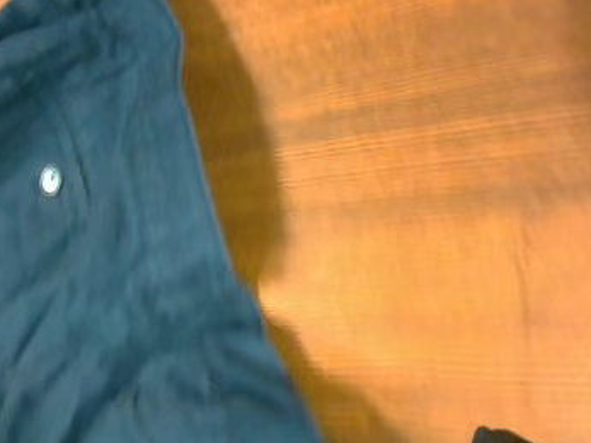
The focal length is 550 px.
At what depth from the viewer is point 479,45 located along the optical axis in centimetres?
27.6

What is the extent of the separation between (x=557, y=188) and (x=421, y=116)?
68 mm

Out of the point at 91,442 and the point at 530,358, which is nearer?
the point at 530,358

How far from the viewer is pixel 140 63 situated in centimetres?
27.1

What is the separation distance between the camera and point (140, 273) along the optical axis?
0.938 feet

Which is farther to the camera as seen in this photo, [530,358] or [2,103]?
[2,103]

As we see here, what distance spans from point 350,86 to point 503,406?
17.1cm

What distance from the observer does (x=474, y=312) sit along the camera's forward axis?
0.893 feet

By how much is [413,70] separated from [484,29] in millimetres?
35

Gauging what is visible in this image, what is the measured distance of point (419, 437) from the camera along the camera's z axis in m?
0.276

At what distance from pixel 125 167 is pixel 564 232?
0.692ft

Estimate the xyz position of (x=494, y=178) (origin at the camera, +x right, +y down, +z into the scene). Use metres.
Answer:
(0.091, -0.020, 0.273)

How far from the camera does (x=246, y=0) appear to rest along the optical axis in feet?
1.004

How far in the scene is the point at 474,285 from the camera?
27.3cm

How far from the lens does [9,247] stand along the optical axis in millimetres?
313

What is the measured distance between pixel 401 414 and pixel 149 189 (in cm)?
16.9

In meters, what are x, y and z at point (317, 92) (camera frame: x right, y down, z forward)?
(0.010, -0.066, 0.295)

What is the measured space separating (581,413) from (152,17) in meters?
0.266

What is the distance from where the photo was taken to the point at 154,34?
0.262m

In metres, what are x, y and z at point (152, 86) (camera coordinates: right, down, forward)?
(-0.071, -0.067, 0.269)

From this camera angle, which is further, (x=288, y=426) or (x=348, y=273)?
(x=348, y=273)
